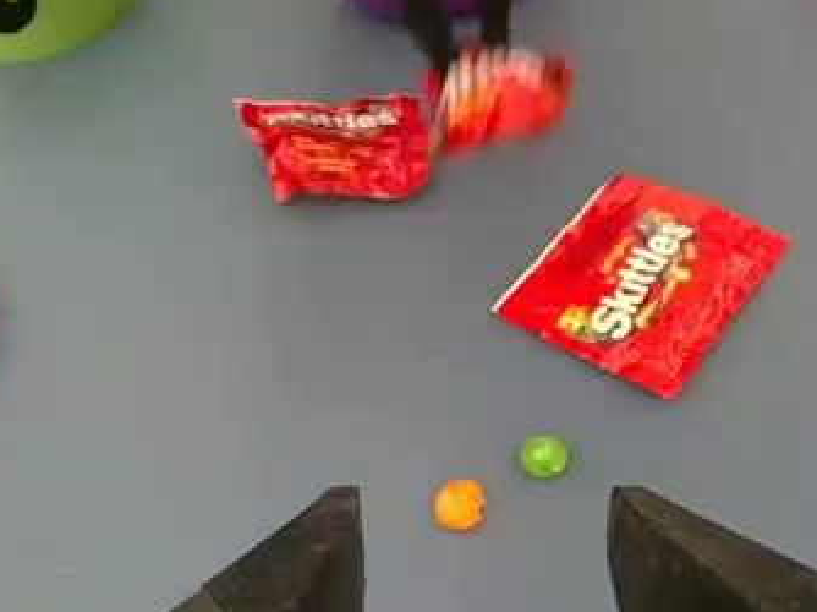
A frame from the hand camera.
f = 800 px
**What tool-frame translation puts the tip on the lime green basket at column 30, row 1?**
Left 21.5 centimeters, up 11.2 centimeters, forward 36.5 centimeters

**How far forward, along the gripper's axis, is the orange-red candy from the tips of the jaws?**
12.5 centimeters

